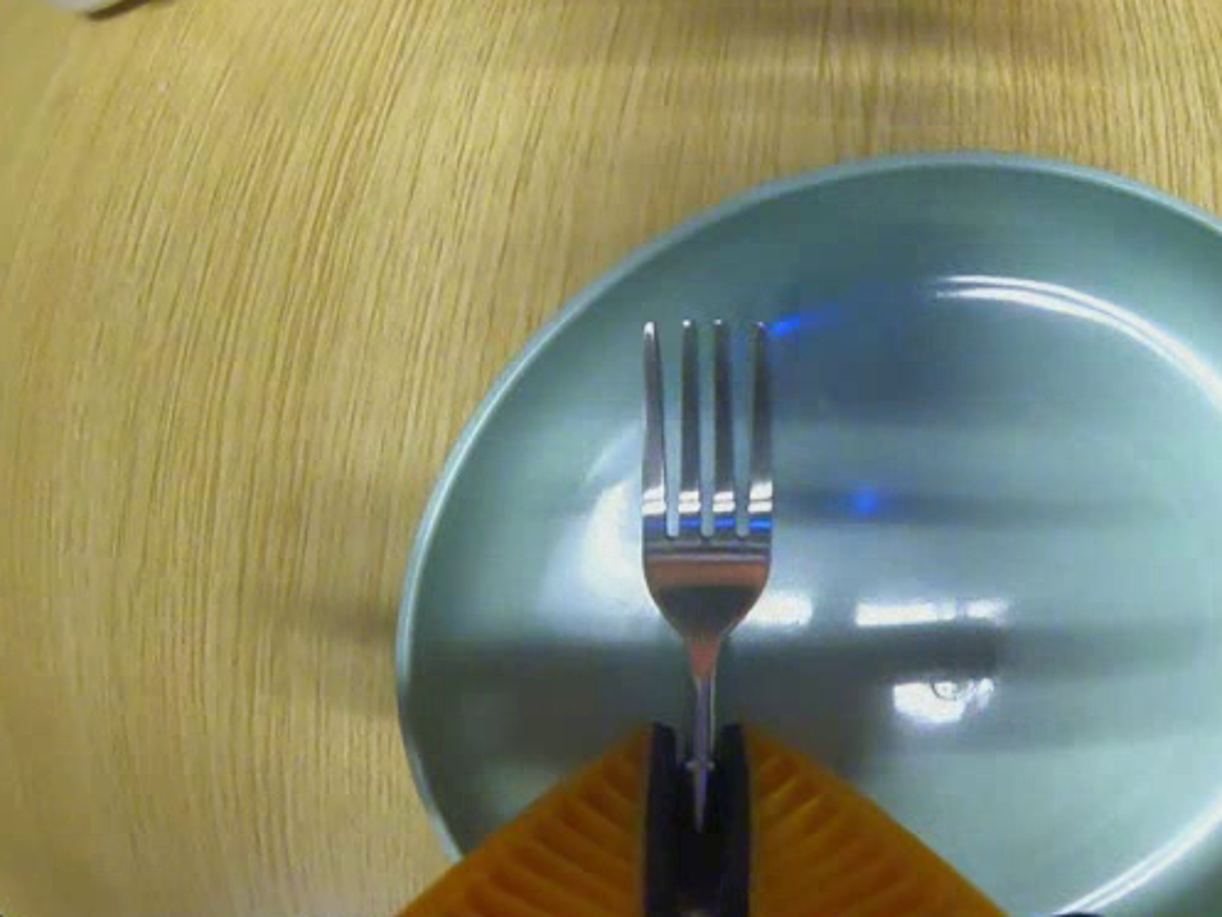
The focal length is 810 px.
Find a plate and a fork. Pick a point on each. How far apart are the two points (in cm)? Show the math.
Plate: pixel (1090, 630), depth ≈ 14.9 cm
Fork: pixel (697, 537), depth ≈ 14.8 cm
Offset across the image ≈ 8.6 cm
Depth offset = 14.9 − 14.8 = 0.1 cm
Total distance = √(offset across the image² + depth offset²) = √(8.6² + 0.1²) = 8.6 cm
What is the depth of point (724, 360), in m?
0.15
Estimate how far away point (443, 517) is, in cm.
13.9
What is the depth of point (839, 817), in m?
0.10
